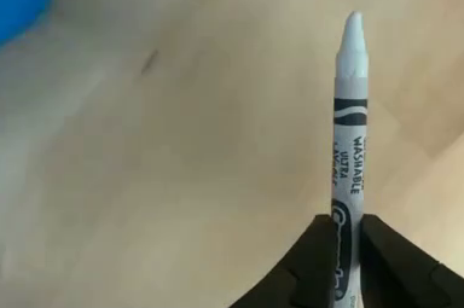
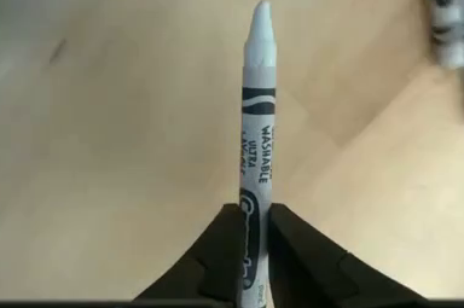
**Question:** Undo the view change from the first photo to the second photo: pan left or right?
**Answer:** left

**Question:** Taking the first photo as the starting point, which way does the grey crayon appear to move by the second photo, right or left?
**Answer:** left

